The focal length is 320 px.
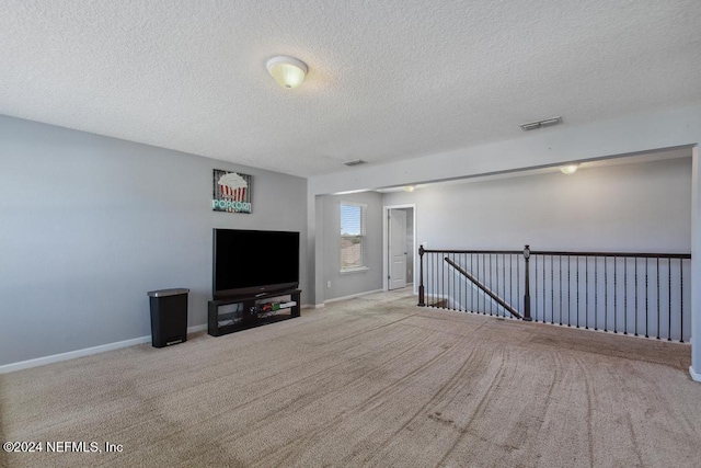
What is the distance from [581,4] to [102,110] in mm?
3761

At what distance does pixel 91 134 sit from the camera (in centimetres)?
368

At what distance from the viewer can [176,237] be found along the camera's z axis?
4.38 m

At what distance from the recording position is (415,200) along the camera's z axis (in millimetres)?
7602

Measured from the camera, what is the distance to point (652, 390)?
2686 millimetres

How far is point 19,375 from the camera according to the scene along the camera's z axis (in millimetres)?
3082

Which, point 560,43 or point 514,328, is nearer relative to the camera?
point 560,43

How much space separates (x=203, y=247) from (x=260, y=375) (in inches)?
91.4

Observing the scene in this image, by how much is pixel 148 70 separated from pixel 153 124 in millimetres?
1225

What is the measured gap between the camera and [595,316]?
544 cm

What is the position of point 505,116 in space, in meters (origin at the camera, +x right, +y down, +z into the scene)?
(1.53, -1.15, 3.20)

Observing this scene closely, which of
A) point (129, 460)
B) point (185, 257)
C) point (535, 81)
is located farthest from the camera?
point (185, 257)

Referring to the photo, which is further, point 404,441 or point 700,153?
point 700,153

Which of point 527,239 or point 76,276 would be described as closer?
point 76,276

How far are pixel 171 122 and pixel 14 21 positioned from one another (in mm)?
1533

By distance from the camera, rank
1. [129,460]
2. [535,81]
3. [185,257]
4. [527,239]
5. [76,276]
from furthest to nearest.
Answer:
[527,239] → [185,257] → [76,276] → [535,81] → [129,460]

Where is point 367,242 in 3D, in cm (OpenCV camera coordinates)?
(40, 21, 763)

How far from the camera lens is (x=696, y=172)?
9.62ft

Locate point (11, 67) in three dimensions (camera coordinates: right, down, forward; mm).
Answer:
(-2362, -1160, 2262)

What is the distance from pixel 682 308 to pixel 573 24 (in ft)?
17.0

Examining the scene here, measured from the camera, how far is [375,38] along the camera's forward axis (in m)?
1.96

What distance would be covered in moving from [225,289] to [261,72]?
122 inches

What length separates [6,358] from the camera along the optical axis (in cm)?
316
